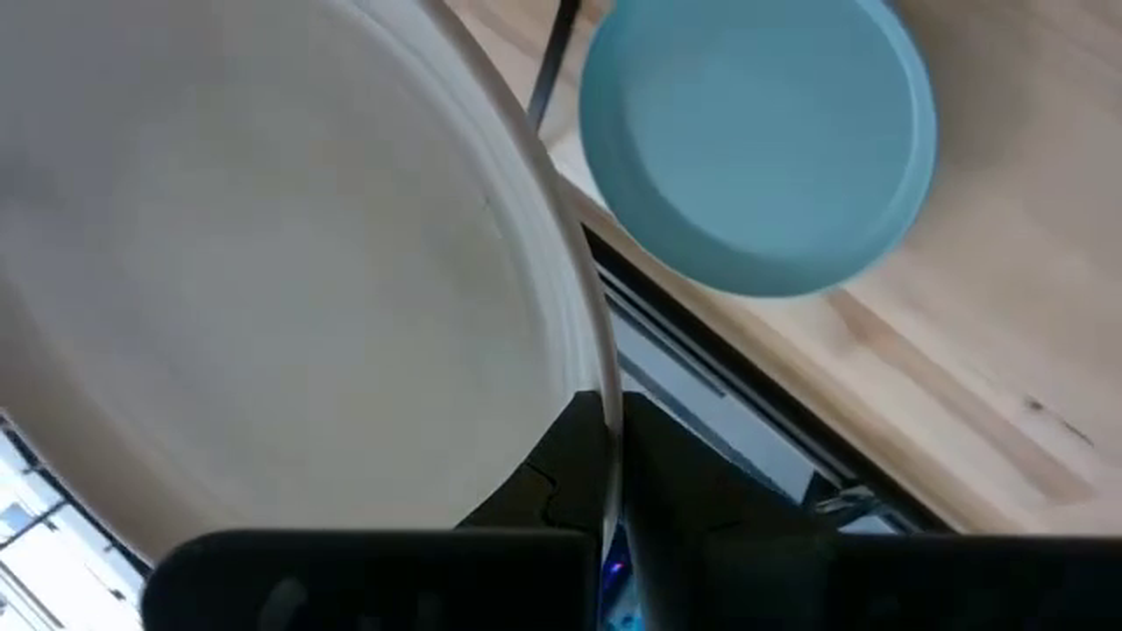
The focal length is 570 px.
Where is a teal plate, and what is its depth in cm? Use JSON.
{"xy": [758, 104], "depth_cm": 28.6}
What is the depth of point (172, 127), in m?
0.143
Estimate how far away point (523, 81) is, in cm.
37.1
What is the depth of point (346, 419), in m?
0.160
